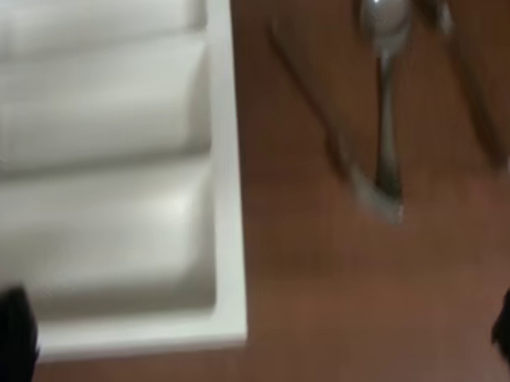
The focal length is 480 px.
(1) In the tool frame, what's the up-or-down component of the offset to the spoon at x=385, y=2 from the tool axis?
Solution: Up: 0.5 cm
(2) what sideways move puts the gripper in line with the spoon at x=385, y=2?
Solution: Right: 9.6 cm
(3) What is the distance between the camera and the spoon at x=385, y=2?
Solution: 39.3 cm
